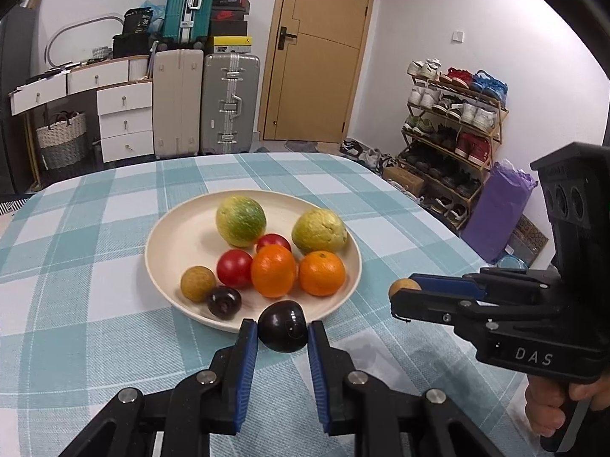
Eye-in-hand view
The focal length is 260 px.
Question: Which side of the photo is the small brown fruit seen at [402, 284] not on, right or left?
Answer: Left.

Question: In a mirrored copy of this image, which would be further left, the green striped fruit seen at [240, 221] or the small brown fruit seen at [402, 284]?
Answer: The small brown fruit.

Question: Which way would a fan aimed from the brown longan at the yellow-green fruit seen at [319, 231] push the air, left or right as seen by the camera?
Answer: Right.

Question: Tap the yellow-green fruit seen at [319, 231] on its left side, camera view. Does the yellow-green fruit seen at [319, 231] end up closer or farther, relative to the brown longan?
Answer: Farther.

